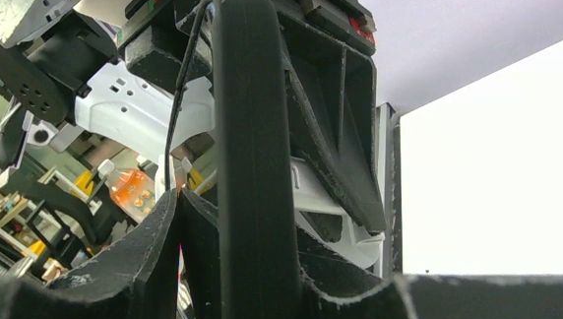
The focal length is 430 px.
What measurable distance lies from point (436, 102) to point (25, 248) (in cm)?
367.0

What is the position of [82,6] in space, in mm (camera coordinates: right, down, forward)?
(-79, -61, 158)

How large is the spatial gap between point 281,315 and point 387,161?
1.746ft

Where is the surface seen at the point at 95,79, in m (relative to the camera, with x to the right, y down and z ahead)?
(-0.171, -0.074, 0.371)

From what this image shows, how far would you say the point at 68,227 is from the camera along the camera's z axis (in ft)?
8.525

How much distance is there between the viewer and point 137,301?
0.202ft

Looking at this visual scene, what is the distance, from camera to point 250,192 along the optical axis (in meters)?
0.066

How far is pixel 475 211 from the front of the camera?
0.435 meters

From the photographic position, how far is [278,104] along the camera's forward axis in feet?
0.234

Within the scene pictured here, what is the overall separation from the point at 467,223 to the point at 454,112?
18.2 centimetres

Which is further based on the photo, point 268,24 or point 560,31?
point 560,31

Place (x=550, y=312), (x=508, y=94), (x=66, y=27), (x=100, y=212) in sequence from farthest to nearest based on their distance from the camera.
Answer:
(x=100, y=212)
(x=508, y=94)
(x=66, y=27)
(x=550, y=312)

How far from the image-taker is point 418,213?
1.574 ft

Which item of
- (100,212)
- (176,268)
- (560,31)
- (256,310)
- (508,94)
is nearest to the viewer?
(256,310)

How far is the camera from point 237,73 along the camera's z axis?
0.071 m

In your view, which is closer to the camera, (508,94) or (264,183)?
(264,183)

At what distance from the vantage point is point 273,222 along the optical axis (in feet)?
0.218

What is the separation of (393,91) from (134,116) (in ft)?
1.432

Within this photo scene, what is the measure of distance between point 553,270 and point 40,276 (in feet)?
10.843

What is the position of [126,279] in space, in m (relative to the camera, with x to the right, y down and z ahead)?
(-0.027, 0.021, 0.073)

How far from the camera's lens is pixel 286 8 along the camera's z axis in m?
0.160

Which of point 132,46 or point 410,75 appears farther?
point 410,75

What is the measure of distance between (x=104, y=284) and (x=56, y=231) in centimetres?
302.3
